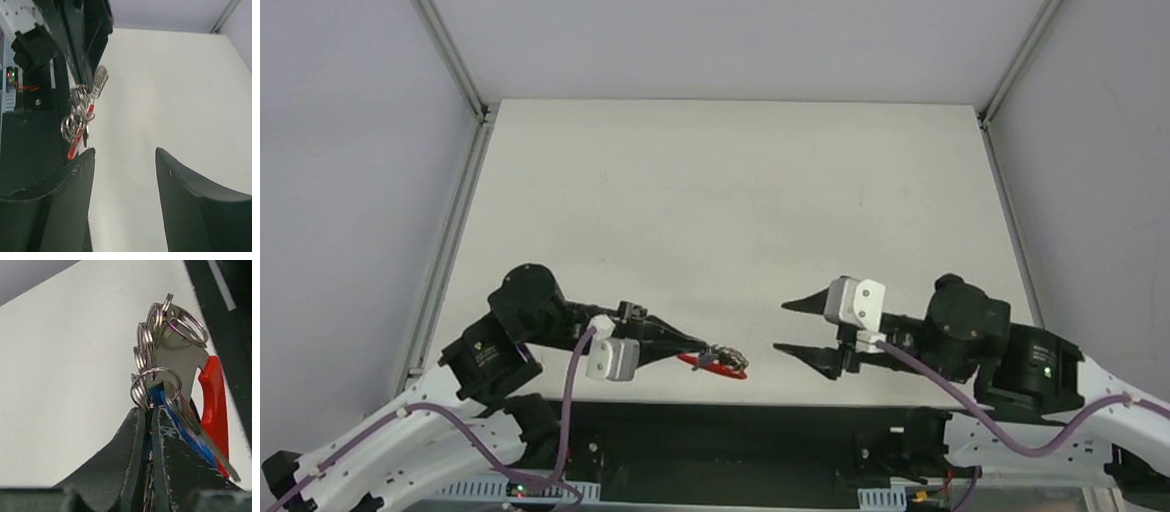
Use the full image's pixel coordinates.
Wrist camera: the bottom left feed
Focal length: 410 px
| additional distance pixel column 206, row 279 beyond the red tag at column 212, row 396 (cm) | 40.4 |
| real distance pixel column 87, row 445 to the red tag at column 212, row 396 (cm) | 37.8 |
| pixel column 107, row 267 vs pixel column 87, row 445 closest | pixel column 87, row 445 |
